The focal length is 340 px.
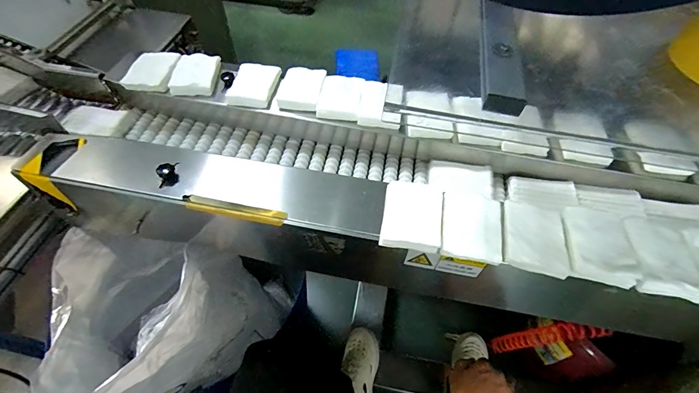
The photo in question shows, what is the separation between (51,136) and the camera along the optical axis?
52.9cm

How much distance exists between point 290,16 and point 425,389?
2597 mm

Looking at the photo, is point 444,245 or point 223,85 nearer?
point 444,245

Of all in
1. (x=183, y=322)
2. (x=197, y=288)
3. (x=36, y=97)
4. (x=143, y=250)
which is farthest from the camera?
(x=143, y=250)

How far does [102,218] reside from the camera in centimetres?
61.5

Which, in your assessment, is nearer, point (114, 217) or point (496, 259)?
point (496, 259)

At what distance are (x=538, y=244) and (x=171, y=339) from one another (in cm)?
54.6

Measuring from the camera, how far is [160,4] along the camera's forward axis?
3.188 ft

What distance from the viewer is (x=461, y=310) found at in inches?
43.43

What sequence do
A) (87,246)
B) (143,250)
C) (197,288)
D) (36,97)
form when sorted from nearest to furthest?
1. (197,288)
2. (36,97)
3. (87,246)
4. (143,250)

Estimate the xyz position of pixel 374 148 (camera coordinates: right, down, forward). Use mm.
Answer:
(46, -90, 623)

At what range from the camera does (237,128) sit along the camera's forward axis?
631 mm

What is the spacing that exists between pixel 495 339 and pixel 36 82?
1406mm

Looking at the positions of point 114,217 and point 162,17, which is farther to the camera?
point 162,17

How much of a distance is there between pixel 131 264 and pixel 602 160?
1031 millimetres

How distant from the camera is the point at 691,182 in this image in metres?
0.531

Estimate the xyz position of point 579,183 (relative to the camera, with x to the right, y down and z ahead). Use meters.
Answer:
(0.388, -0.022, 0.565)

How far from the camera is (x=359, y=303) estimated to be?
114.6 cm

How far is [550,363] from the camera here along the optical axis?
1.073 m

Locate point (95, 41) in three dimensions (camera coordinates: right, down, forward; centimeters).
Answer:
(-58.3, -35.4, 76.9)

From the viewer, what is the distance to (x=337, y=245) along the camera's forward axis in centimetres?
48.2

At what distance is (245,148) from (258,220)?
0.677 feet

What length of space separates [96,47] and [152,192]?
545 mm
